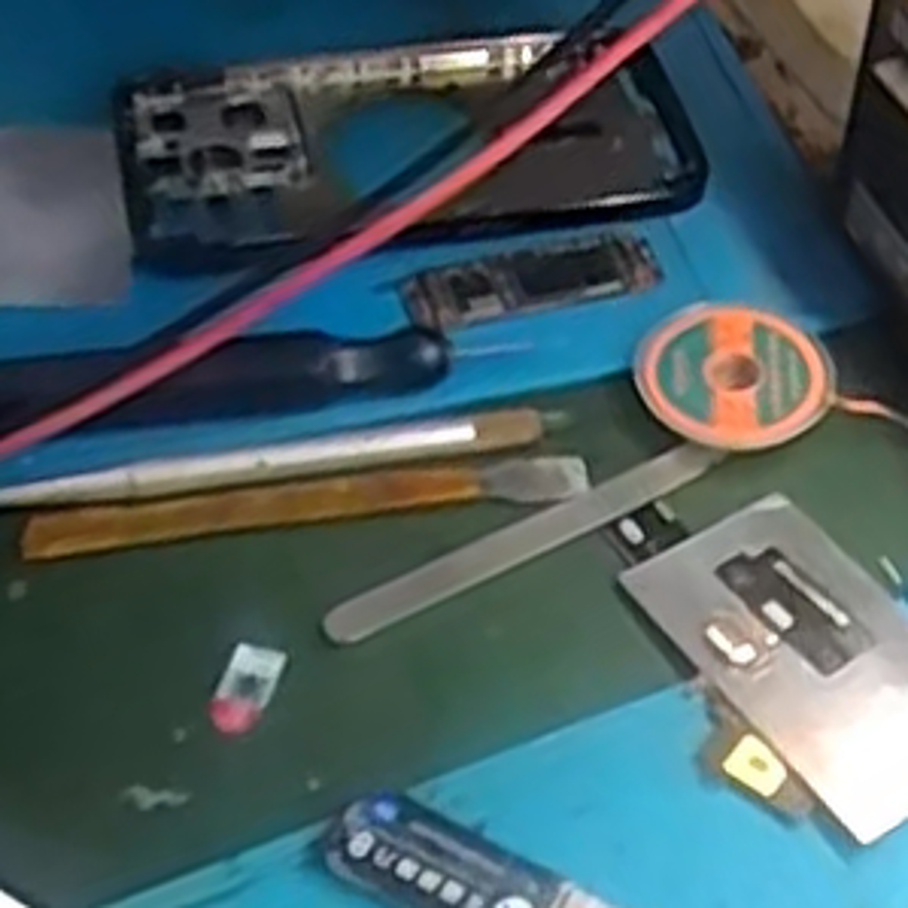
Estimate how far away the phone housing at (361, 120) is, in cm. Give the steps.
Edges: (123, 180), (684, 109)
Actual span ≈ 15.0 cm
Apparent span = sqrt((684 - 123)^2 + (180 - 109)^2) = 565 px
Focal length ≈ 1750 px
Depth = focal length * actual span / apparent span = 1750 * 15.0 / 565 = 46.5 cm
